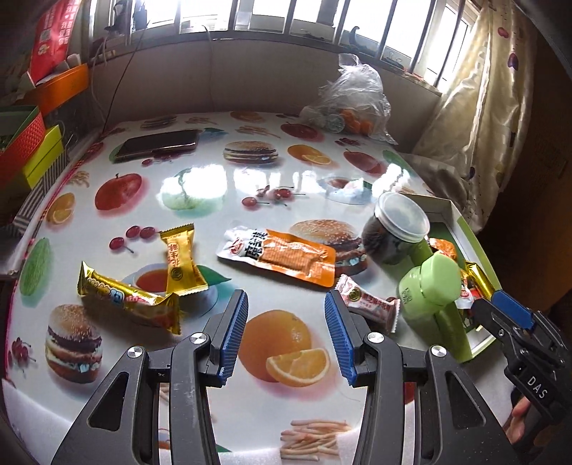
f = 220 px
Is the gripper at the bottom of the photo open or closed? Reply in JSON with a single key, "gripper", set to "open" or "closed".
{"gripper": "open"}
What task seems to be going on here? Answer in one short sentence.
It looks like wrapped snacks are being picked up from the table, perhaps to be sorted into the box.
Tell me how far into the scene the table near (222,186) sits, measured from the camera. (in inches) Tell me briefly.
From the lens, the table near (222,186) is about 11.1 inches away.
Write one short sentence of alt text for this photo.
A gripper with blue-padded fingers reaches over a table with a food-patterned cover, where wrapped snacks lie beside a box.
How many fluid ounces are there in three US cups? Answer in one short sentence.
Three US cups hold 24 US fluid ounces.
